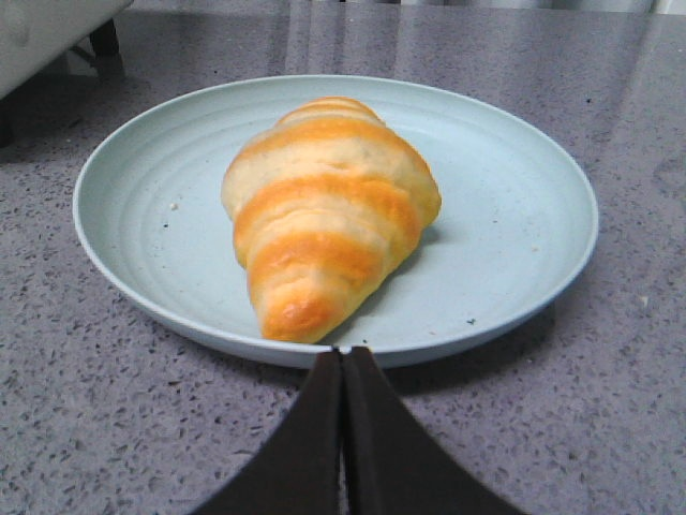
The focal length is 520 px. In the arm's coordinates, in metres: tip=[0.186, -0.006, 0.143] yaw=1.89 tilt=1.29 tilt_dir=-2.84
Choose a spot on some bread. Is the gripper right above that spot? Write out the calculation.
Bread: at (321, 219)
Spot straight below the gripper: (348, 481)
Error right in the picture ≈ -0.008 m
Error up in the picture ≈ 0.069 m
Picture right, in the arm's axes = (cos(yaw), sin(yaw)) = (cos(1.89), sin(1.89)) = (-0.314, 0.949)
Picture up, in the arm's axes = (-sin(yaw), cos(yaw)) = (-0.949, -0.314)
Move = error right × picture right + error up × picture up = -0.008 × (-0.314, 0.949) + 0.069 × (-0.949, -0.314) = (-0.063, -0.029) m
New position = tip + move = (0.186, -0.006) + (-0.063, -0.029) = (0.123, -0.035) m
Length of the move = √((-0.063)² + (-0.029)²) = 0.069 m
Lined up (within 0.02 m)? 0.069 ≥ 0.02, so no
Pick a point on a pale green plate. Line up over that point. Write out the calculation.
Pale green plate: at (513, 236)
Spot straight below the gripper: (348, 481)
Error right in the picture ≈ 0.072 m
Error up in the picture ≈ 0.104 m
Picture right, in the arm's axes = (cos(yaw), sin(yaw)) = (cos(1.89), sin(1.89)) = (-0.314, 0.949)
Picture up, in the arm's axes = (-sin(yaw), cos(yaw)) = (-0.949, -0.314)
Move = error right × picture right + error up × picture up = 0.072 × (-0.314, 0.949) + 0.104 × (-0.949, -0.314) = (-0.121, 0.036) m
New position = tip + move = (0.186, -0.006) + (-0.121, 0.036) = (0.065, 0.030) m
Length of the move = √((-0.121)² + 0.036²) = 0.126 m
Lined up before the move (within 0.02 m)? 0.126 ≥ 0.02, so no
